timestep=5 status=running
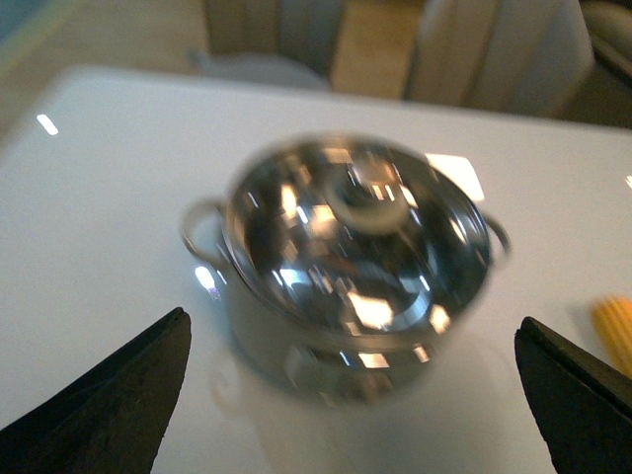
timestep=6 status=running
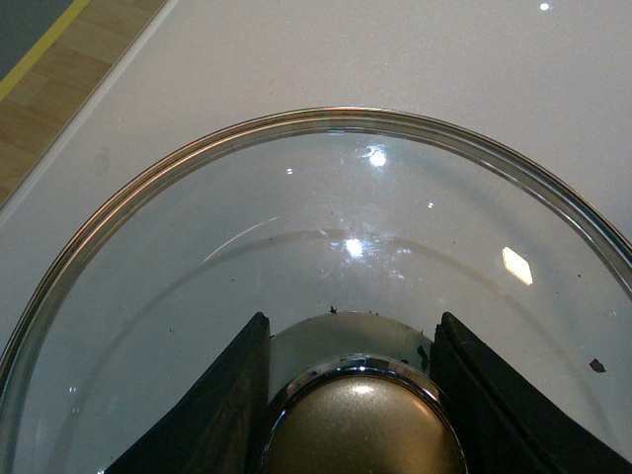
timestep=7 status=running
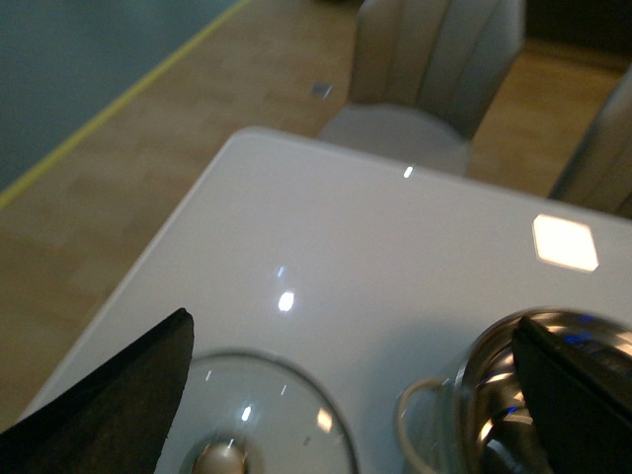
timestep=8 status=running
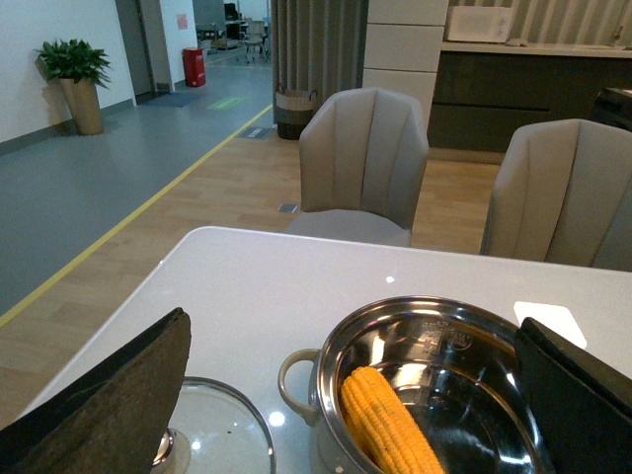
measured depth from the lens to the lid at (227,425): 0.455 m.
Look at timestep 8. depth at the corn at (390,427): 0.343 m.
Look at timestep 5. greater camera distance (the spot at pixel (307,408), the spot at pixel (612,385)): The spot at pixel (307,408).
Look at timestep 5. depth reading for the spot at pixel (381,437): 0.367 m.
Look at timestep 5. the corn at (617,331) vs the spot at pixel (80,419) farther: The corn at (617,331).
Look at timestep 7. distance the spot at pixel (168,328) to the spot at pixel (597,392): 0.089 m.
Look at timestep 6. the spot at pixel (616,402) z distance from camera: 0.159 m.
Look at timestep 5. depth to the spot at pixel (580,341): 0.448 m.
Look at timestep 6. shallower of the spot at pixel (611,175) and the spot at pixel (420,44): The spot at pixel (611,175).
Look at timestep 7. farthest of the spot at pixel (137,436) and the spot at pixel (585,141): The spot at pixel (585,141).
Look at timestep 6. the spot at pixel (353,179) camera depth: 0.185 m.
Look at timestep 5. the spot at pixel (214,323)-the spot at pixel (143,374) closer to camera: The spot at pixel (143,374).
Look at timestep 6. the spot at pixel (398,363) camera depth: 0.081 m.
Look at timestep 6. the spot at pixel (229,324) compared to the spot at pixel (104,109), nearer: The spot at pixel (229,324).
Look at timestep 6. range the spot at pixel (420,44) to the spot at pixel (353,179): 0.118 m.
